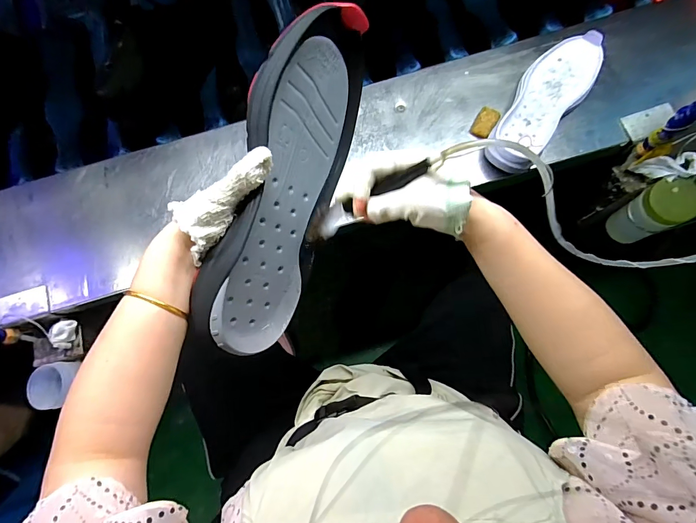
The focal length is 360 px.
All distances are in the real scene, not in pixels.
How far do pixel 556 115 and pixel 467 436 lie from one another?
52.3 centimetres

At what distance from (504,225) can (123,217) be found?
58.0 cm

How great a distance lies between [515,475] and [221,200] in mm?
313

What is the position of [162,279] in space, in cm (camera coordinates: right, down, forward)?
(-17.0, 1.6, 32.9)

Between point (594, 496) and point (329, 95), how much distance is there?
39.8 centimetres

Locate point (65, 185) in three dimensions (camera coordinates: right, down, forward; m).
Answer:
(-0.480, -0.129, 0.612)

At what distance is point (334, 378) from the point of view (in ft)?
1.623

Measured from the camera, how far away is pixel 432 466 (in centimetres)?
25.5

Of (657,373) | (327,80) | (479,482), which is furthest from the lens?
(327,80)

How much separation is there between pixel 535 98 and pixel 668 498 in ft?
1.877

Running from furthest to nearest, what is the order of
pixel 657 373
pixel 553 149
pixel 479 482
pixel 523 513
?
1. pixel 553 149
2. pixel 657 373
3. pixel 479 482
4. pixel 523 513

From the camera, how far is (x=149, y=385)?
325mm

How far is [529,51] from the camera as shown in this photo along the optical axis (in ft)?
2.063

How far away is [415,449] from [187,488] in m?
0.397

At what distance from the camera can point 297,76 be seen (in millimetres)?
345

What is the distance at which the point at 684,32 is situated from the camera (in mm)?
613

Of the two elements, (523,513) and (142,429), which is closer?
(523,513)

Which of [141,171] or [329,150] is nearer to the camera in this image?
[329,150]

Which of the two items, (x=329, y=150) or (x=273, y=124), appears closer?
(x=273, y=124)

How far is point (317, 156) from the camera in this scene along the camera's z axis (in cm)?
40.1

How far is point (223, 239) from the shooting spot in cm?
34.4

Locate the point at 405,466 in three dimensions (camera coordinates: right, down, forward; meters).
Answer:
(0.042, 0.150, 0.264)

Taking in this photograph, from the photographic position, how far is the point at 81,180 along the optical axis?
61.3cm
